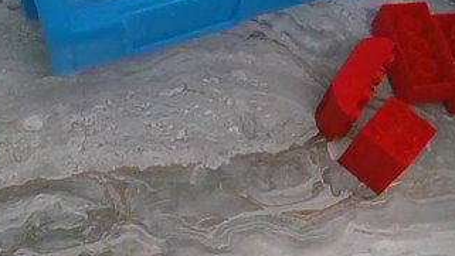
<question>If the arm reached for the image centre instead of the red lego at x=350, y=89, which way would it be off from the red lego at x=350, y=89, right or left?</question>
<answer>Left.</answer>
<question>If the red lego at x=350, y=89 had to be moved to sit on the centre marker, should it go right or left?</question>
<answer>Left.</answer>
